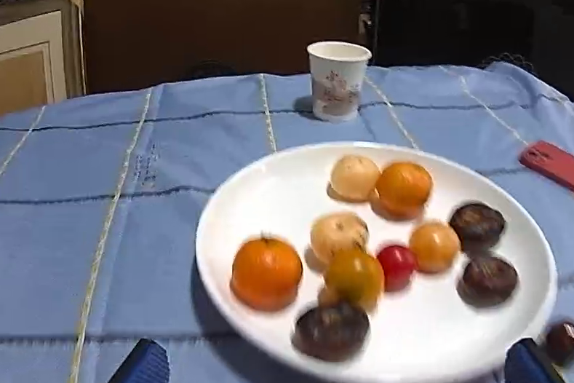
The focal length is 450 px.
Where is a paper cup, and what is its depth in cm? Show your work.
Location: (335, 61)
Edges: (312, 83), (364, 78)
Apparent size = sqrt((364 - 312)^2 + (83 - 78)^2) = 52 px
Real size: about 5.9 cm
Depth = focal length * real size / apparent size = 450 * 5.9 / 52 = 51.1 cm
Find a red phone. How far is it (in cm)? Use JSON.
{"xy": [550, 160], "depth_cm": 47.7}
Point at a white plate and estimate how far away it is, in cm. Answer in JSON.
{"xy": [424, 341], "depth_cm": 27.1}
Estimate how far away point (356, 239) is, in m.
0.299
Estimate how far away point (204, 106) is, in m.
0.531
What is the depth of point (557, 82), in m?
1.460
